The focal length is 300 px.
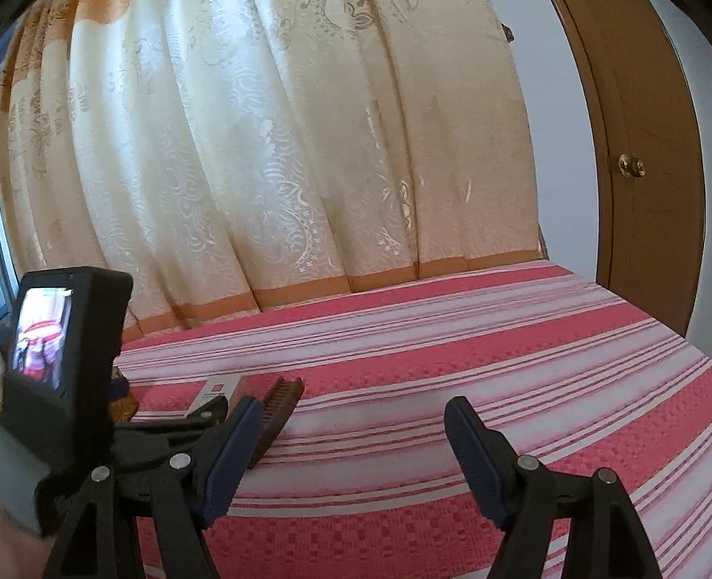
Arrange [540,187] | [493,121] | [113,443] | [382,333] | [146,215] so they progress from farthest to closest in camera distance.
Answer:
[540,187] → [146,215] → [493,121] → [382,333] → [113,443]

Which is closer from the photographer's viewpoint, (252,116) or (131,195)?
(252,116)

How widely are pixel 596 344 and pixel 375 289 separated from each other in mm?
326

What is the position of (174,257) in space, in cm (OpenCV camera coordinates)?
(-29.6, -5.9, 43.1)

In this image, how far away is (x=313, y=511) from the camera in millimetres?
147

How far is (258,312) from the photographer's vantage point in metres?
0.48

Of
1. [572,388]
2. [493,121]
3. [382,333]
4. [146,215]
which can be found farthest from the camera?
[146,215]

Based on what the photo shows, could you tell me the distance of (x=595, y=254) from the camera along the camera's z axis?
0.57 metres

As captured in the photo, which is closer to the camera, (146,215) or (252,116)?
(252,116)

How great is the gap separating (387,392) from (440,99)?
39.7 centimetres

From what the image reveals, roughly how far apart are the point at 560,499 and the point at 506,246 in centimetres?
49.3

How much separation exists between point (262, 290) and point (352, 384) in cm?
27.3

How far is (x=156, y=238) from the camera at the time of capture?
0.43 m

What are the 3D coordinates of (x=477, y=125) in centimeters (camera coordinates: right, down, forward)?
(18.3, -25.4, 38.4)

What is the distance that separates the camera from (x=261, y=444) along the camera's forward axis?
197 mm

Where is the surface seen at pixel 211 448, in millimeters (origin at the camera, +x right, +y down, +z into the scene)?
(-43, 45, 72)

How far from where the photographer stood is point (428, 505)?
0.14 meters

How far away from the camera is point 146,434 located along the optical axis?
0.353 ft

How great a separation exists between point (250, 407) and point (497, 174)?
47.5cm

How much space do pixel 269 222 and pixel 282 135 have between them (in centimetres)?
13.1

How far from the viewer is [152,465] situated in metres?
0.09

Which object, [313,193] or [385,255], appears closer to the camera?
[313,193]

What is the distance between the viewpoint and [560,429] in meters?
0.16
